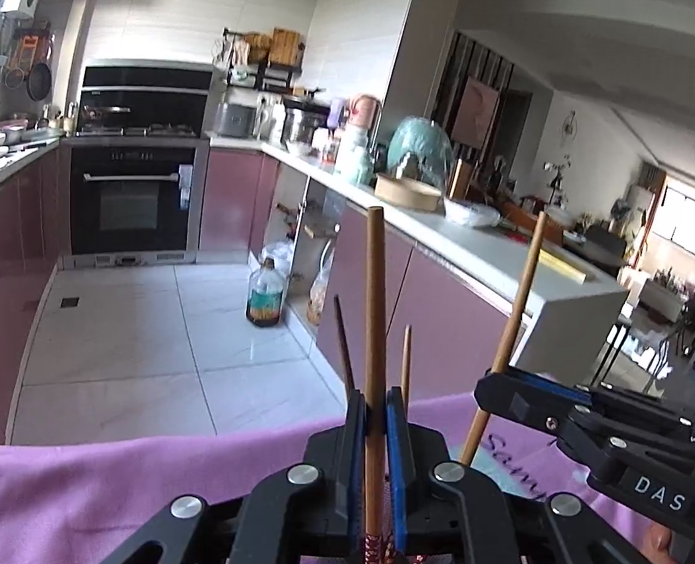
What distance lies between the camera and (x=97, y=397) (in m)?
1.128

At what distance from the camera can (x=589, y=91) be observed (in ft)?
10.867

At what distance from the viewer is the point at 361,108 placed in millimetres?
1600

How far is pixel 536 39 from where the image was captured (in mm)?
2552

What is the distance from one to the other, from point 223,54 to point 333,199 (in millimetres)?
1594

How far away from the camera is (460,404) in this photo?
45.9 centimetres

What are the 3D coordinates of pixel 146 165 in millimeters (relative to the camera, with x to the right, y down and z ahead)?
(-1116, -653, 1819)

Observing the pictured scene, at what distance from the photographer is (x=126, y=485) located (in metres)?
0.248

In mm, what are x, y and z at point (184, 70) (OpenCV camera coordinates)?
(-1060, -1363, 2001)

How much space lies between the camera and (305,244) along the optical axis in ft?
5.765

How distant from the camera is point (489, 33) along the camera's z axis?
9.291 feet

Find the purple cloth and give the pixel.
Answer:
(30,520)

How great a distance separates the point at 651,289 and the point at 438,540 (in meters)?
4.956

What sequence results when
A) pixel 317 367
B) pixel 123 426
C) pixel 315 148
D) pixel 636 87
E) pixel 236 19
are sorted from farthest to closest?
pixel 636 87
pixel 236 19
pixel 315 148
pixel 317 367
pixel 123 426

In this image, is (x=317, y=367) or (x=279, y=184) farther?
(x=279, y=184)

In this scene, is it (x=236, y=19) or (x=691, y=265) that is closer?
(x=236, y=19)

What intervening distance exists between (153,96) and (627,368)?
4.347 metres

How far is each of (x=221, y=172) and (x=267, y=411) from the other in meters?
1.412
